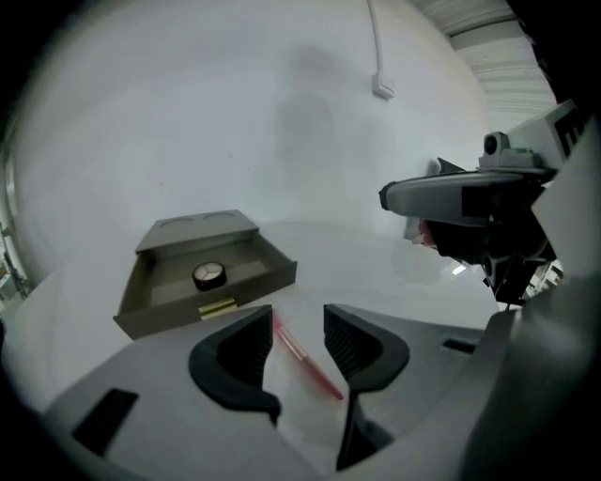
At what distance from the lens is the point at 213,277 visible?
0.17 metres

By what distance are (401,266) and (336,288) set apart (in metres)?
0.18

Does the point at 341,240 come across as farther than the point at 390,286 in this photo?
Yes

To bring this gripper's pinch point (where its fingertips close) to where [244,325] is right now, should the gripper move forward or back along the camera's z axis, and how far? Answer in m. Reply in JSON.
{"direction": "back", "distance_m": 0.046}

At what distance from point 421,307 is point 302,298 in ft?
0.62

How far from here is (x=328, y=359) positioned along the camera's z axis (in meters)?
0.11

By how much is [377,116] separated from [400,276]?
1.833ft

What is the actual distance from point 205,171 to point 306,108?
0.36 meters

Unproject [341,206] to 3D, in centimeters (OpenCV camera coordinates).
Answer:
(15.3, -11.9, 50.0)

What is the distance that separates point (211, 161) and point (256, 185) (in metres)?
0.15

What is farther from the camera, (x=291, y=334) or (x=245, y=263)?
(x=245, y=263)

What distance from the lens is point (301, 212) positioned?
473mm

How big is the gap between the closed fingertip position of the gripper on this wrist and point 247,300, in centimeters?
9.5

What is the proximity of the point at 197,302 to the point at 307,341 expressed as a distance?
0.404 ft

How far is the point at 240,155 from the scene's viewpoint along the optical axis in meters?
0.36

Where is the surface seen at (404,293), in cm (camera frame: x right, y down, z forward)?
(17.5, 9.3, 19.7)

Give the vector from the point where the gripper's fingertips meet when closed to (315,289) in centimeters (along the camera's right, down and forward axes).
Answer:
(1.6, 2.3, 9.2)

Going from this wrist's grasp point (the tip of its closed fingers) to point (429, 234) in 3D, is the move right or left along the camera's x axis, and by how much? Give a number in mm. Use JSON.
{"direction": "right", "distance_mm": 107}

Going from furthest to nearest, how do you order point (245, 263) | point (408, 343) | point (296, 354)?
point (245, 263) → point (296, 354) → point (408, 343)

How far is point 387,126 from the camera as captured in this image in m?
0.41

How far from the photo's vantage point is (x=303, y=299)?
0.601 feet

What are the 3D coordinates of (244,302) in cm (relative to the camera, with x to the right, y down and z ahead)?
(-6.9, 8.2, 16.3)

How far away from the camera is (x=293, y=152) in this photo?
39.3cm

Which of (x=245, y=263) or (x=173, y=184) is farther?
(x=173, y=184)

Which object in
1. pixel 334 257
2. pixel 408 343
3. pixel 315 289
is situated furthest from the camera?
pixel 334 257

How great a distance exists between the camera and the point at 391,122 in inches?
16.05

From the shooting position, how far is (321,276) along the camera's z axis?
230mm
